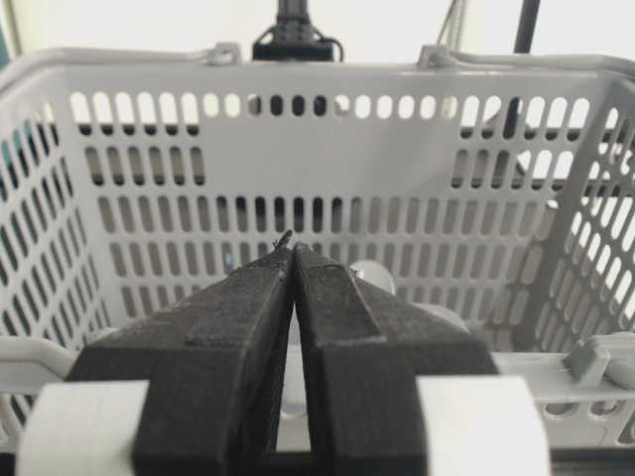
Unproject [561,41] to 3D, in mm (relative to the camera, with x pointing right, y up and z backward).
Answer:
(442, 334, -1089)

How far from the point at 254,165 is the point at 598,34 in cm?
88.4

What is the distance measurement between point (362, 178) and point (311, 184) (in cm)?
3.8

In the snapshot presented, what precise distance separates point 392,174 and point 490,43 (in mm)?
718

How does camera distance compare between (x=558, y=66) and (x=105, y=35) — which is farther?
(x=105, y=35)

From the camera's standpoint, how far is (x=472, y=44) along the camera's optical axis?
3.507 feet

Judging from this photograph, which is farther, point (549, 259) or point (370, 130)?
point (549, 259)

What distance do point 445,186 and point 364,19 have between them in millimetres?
670

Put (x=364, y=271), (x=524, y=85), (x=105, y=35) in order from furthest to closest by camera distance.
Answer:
(x=105, y=35), (x=364, y=271), (x=524, y=85)

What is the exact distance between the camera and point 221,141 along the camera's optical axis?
1.450 ft

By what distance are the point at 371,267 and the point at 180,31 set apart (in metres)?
0.713

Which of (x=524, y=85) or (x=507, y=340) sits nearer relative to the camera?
(x=524, y=85)

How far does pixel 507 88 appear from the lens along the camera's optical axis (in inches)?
15.98

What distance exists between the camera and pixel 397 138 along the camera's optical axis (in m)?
0.442

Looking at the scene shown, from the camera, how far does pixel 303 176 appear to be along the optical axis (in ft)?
1.501

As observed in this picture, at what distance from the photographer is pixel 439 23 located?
105.3cm

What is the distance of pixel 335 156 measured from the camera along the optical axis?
1.474 ft

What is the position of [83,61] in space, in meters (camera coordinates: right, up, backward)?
(-0.140, 0.109, -0.398)

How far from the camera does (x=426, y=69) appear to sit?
1.311 feet

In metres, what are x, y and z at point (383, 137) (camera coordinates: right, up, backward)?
(0.054, 0.068, -0.441)

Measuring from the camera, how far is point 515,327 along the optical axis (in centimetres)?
54.6

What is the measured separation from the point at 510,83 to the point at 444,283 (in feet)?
0.594

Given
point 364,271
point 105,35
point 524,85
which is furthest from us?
point 105,35
